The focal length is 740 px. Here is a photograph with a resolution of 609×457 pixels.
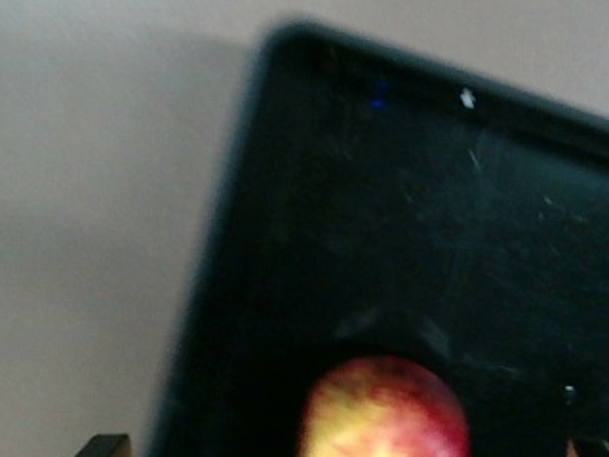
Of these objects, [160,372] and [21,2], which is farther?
[160,372]

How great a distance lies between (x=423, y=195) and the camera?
31.3 cm

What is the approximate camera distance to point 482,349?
323 millimetres

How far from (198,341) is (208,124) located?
4.11 inches

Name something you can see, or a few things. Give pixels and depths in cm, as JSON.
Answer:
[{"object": "apple", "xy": [381, 452], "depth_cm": 27.2}, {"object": "box wall", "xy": [210, 309], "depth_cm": 26.0}]

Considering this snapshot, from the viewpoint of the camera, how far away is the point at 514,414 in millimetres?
327

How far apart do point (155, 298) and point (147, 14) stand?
4.88 inches

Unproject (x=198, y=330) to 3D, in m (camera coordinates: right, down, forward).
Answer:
(-0.034, 0.034, 0.253)

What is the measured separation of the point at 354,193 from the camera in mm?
317

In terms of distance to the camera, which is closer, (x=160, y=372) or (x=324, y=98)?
(x=324, y=98)

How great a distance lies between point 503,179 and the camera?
0.306 metres

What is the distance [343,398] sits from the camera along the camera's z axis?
282 mm

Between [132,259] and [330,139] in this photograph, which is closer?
[330,139]

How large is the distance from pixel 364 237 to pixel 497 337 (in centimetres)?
7.4

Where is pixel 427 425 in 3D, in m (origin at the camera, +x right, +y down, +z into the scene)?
(0.046, 0.073, 0.274)

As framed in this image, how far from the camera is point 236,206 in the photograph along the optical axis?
0.252 meters

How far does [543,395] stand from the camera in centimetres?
32.3

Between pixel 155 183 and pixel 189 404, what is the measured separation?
99 mm
